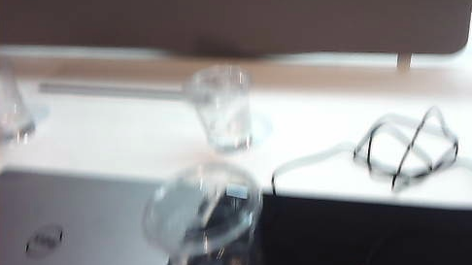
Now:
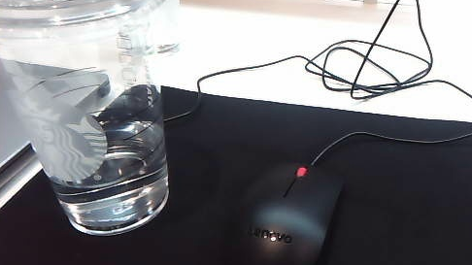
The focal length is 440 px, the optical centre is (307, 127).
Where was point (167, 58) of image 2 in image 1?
[244, 154]
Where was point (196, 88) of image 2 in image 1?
[271, 189]
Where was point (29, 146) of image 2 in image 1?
[168, 261]
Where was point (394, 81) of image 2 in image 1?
[427, 165]
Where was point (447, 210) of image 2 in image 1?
out of view
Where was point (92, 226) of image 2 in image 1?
out of view
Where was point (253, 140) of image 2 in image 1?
[321, 240]
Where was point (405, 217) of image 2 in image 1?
out of view
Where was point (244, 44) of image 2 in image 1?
[301, 132]
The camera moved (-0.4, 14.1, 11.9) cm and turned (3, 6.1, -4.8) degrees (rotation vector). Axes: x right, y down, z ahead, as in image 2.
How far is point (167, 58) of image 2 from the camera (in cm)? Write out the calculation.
In image 1: (244, 154)
Lens distortion: small
Corrected for the turn = (244, 154) rotated by (-3, -6.1, 4.8) degrees = (192, 171)
Shift in y = 171 - 58 = 113 px
Pixels from centre = 171 - 127 = 44 px
Depth = (focal length * move down - pixels from centre * move ahead) / shift = (440 * 14.1 - 44 * 11.9) / 113 = (6204 - 523.6) / 113 = 5680.4 / 113 = 50.3 cm
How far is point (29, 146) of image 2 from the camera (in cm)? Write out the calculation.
In image 1: (168, 261)
Lens distortion: small
Corrected for the turn = (168, 261) rotated by (-3, -6.1, 4.8) degrees = (99, 278)
Shift in y = 278 - 146 = 132 px
Pixels from centre = 278 - 127 = 151 px
Depth = (focal length * move down - pixels from centre * move ahead) / shift = (440 * 14.1 - 151 * 11.9) / 132 = (6204 - 1796.9) / 132 = 4407.1 / 132 = 33.4 cm
